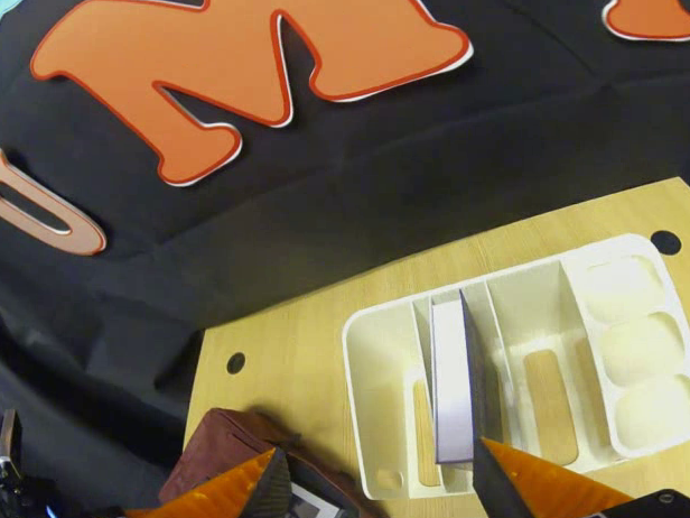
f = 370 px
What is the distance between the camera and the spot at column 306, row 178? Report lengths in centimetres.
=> That's 39.5 centimetres.
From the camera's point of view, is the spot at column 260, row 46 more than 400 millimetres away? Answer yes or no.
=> No.
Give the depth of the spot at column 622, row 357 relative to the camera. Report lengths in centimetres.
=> Maybe 23.6 centimetres.
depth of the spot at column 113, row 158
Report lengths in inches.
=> 13.1 inches or so.
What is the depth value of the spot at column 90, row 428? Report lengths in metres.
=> 0.567 metres, roughly.
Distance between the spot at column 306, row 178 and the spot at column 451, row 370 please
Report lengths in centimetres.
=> Around 27.5 centimetres, point to point.
